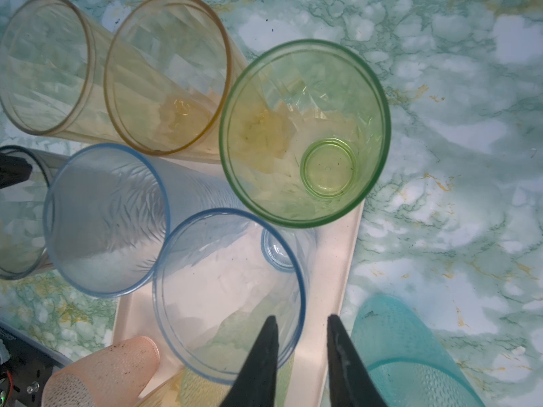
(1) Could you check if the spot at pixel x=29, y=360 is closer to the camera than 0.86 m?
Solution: Yes
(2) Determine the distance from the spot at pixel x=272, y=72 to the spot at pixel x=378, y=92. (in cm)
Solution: Straight line: 5.5 cm.
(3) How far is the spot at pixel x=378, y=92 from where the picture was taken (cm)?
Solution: About 9.6 cm from the camera.
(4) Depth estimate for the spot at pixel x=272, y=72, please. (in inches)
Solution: The camera is 4.7 in from the spot at pixel x=272, y=72.
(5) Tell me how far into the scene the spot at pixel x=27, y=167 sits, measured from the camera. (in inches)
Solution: That's 7.4 in.
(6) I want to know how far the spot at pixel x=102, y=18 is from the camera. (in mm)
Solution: It's 333 mm away.
